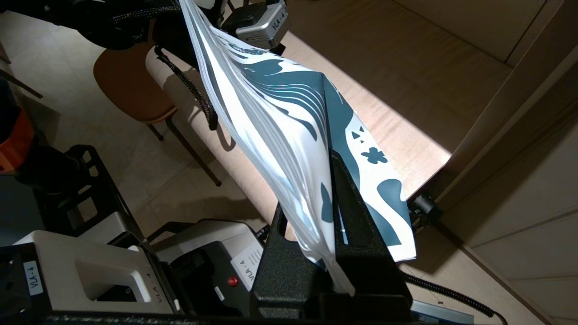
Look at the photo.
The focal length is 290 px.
The distance from the camera to the surface at <64, 304> comes out to 32 centimeters.
From the viewpoint of this photo, the surface at <373, 15> is 45 centimeters away.
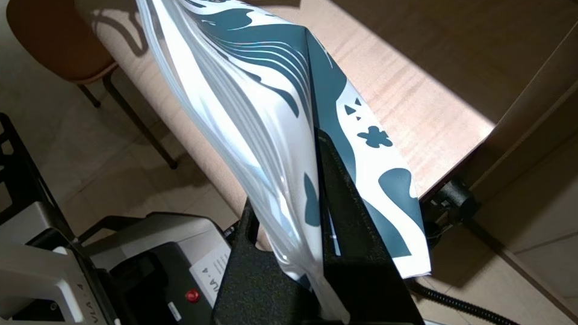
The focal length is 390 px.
The distance from the camera to the surface at <451, 126> comes out to 34 centimeters.
From the viewpoint of this photo, the surface at <38, 83> is 145 centimeters away.
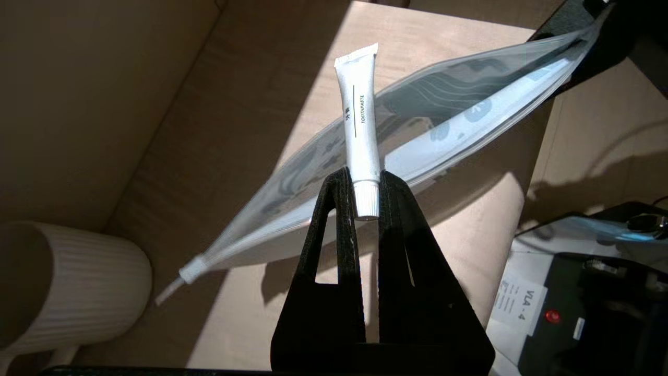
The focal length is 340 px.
The distance from the camera to the surface at <150, 339> comes out to 30 centimeters.
From the viewpoint of this photo, the surface at <71, 278> is 24 centimeters away.
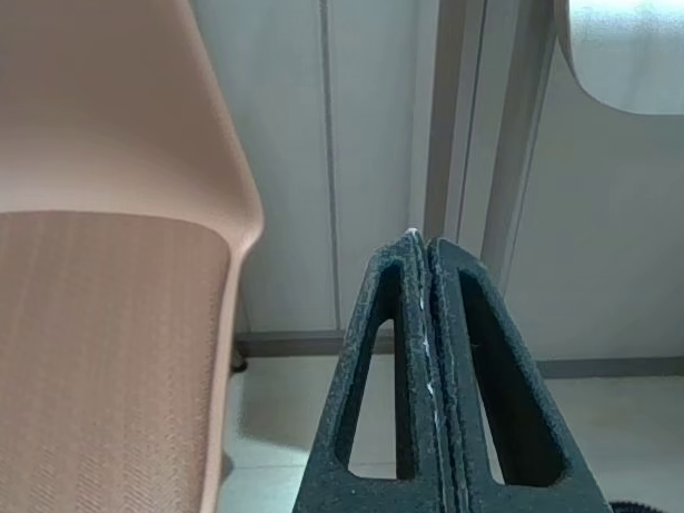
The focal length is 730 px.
The distance from the camera to the surface at <290, 237> comes out to 94 centimeters.
From the viewpoint of this photo, the surface at <626, 61> is 30 centimeters away.
